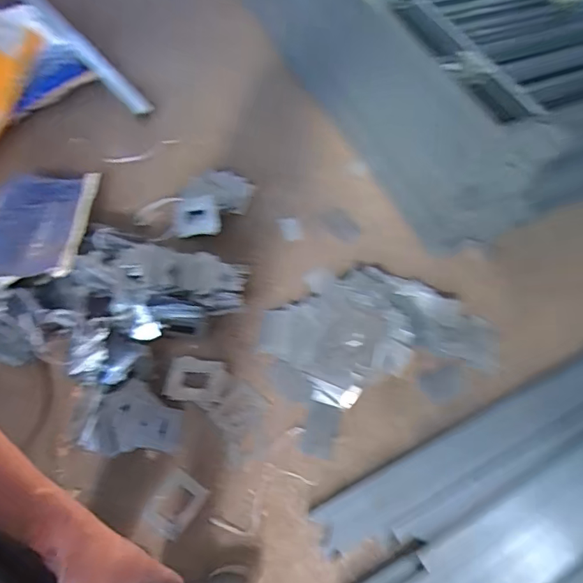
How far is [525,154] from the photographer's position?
4.762 feet

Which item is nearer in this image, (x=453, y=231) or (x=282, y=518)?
(x=282, y=518)

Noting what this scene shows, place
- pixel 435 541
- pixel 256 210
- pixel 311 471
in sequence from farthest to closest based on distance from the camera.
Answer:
1. pixel 256 210
2. pixel 311 471
3. pixel 435 541

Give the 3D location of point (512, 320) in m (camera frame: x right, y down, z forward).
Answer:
(0.834, 0.109, 1.721)

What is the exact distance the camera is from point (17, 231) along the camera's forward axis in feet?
5.089

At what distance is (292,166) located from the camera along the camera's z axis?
5.762 ft

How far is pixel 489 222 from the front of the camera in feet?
5.614

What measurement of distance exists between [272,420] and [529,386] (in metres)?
0.824

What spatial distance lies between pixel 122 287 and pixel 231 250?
42.0 centimetres

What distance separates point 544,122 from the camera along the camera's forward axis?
4.456ft

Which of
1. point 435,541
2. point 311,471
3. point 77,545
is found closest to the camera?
point 77,545

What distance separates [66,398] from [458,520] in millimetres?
1173

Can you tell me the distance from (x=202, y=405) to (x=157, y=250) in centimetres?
53.1

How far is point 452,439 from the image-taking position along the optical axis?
1360 millimetres

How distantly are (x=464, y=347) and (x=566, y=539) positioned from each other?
0.581 meters

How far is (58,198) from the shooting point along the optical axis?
5.378 feet

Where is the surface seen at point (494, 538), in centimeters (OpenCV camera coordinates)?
(53.6, 64.9, 121.2)

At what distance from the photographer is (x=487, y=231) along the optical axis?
1.742m

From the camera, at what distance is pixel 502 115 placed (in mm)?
1405

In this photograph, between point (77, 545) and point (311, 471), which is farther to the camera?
point (311, 471)

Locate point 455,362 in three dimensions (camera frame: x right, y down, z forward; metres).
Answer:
(0.532, 0.231, 1.488)

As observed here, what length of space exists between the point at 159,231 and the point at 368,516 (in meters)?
1.165

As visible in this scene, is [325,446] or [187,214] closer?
[325,446]
